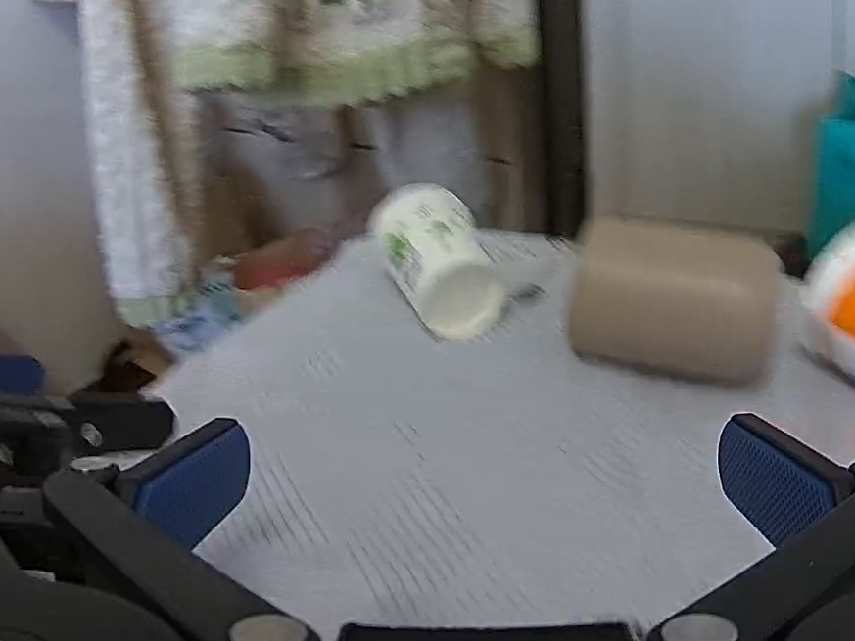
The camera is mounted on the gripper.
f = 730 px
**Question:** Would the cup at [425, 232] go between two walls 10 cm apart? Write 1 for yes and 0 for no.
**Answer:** 1

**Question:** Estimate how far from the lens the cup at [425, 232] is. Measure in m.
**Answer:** 0.436 m

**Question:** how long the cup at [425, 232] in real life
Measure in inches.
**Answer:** 4.1 in

